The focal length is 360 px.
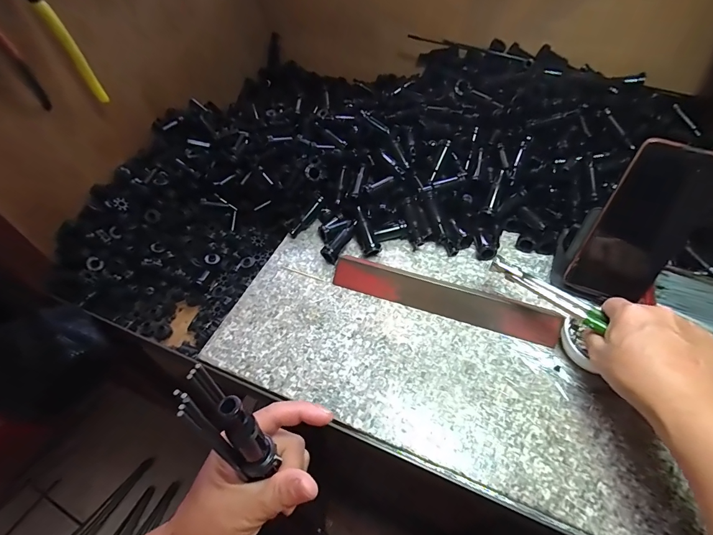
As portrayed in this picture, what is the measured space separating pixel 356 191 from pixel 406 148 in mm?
101

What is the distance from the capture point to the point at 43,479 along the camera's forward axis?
104.5cm

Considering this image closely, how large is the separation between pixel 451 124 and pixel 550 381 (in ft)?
1.22

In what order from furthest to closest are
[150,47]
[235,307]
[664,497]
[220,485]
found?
1. [150,47]
2. [235,307]
3. [664,497]
4. [220,485]

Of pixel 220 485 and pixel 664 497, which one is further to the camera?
pixel 664 497

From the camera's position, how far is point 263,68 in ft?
2.47

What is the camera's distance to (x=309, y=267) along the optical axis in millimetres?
473

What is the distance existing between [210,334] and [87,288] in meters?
0.19

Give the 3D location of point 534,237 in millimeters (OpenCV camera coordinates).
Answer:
(230, -38, 466)

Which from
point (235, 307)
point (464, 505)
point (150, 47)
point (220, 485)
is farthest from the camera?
point (464, 505)

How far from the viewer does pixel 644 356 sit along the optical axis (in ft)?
0.93

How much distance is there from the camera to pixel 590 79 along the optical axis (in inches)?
21.23

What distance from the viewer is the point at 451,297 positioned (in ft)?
1.39

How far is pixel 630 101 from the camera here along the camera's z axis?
51.8cm

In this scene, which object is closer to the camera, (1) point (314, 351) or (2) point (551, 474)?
(2) point (551, 474)

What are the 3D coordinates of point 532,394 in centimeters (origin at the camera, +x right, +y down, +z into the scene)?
(17.9, 12.8, 36.6)

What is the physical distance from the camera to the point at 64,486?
40.97 inches

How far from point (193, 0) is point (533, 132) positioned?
0.56m

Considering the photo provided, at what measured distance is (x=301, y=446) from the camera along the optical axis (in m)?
0.27

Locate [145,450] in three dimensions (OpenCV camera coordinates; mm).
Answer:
(-633, 548, 1083)

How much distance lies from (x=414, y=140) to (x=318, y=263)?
0.765 ft

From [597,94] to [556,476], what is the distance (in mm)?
511
